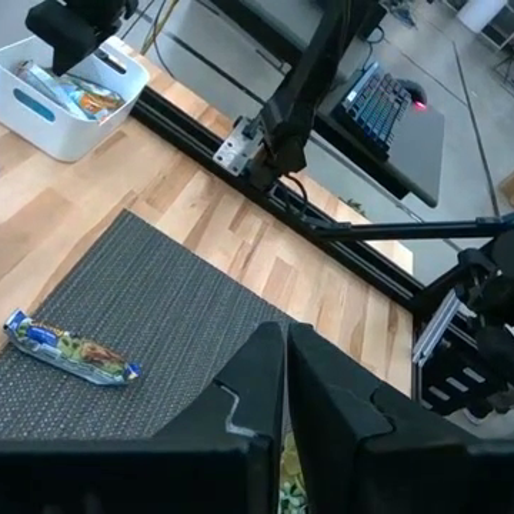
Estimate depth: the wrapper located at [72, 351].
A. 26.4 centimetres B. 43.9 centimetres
B. 43.9 centimetres

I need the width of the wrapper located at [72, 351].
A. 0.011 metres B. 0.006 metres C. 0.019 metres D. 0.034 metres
D. 0.034 metres

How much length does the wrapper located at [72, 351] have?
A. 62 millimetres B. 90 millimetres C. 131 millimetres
C. 131 millimetres

